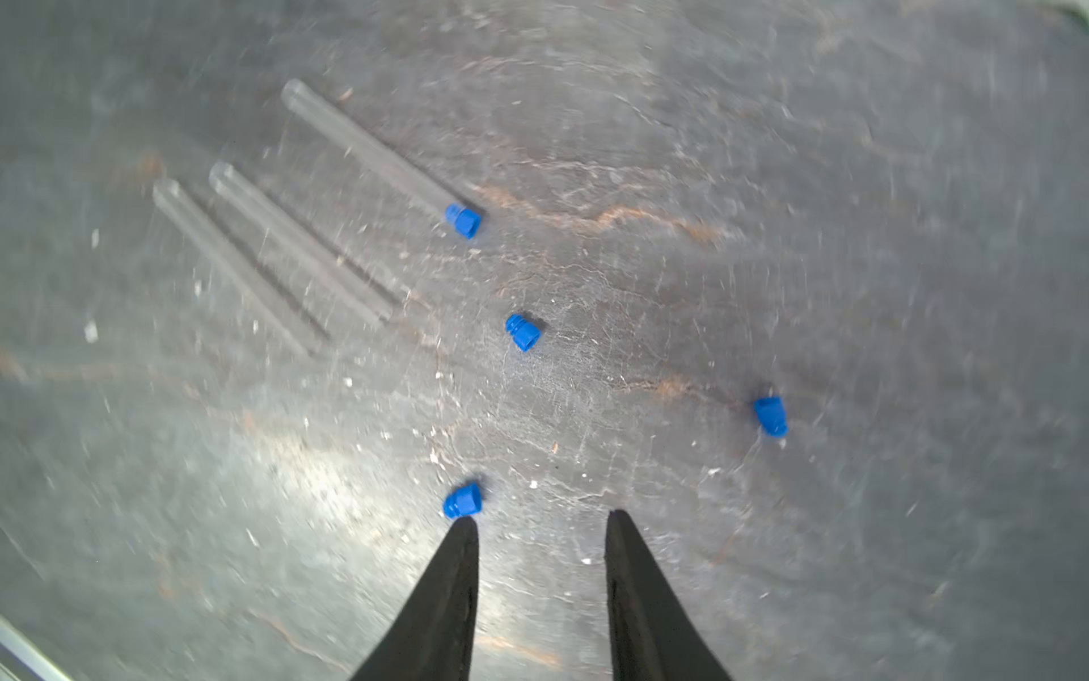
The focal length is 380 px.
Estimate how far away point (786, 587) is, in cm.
23.6
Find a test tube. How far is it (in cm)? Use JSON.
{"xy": [304, 103], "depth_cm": 26.4}
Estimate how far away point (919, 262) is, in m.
0.265
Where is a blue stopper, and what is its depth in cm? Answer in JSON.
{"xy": [523, 332], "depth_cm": 23.9}
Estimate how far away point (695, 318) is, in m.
0.254
